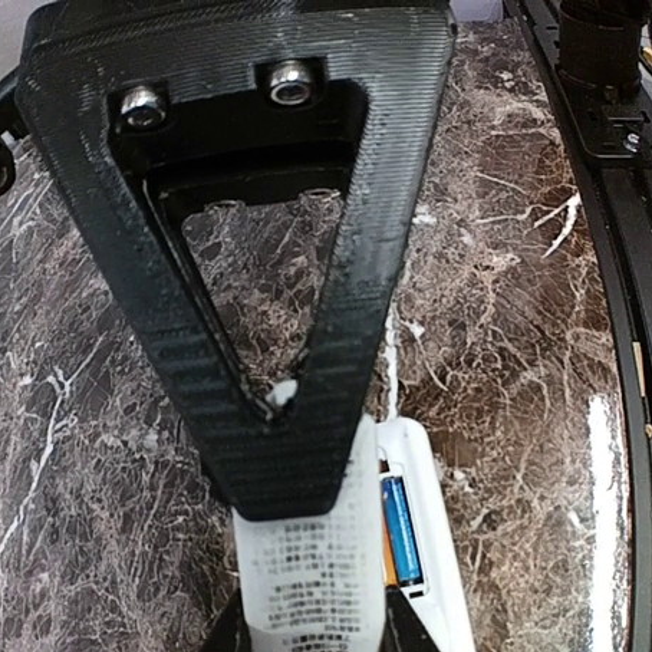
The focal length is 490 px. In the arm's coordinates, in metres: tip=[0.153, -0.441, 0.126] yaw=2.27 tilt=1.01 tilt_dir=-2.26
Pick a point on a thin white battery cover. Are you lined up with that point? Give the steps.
Thin white battery cover: at (312, 575)
Spot straight below the gripper: (318, 607)
Error right in the picture ≈ 0.006 m
Error up in the picture ≈ 0.005 m
Picture right, in the arm's axes = (cos(yaw), sin(yaw)) = (cos(2.27), sin(2.27)) = (-0.644, 0.765)
Picture up, in the arm's axes = (-sin(yaw), cos(yaw)) = (-0.765, -0.644)
Move = error right × picture right + error up × picture up = 0.006 × (-0.644, 0.765) + 0.005 × (-0.765, -0.644) = (-0.008, 0.001) m
Target = tip + move = (0.153, -0.441) + (-0.008, 0.001) = (0.145, -0.440) m
Length of the move = √((-0.008)² + 0.001²) = 0.008 m
Lined up (within 0.02 m)? 0.008 < 0.02, so yes
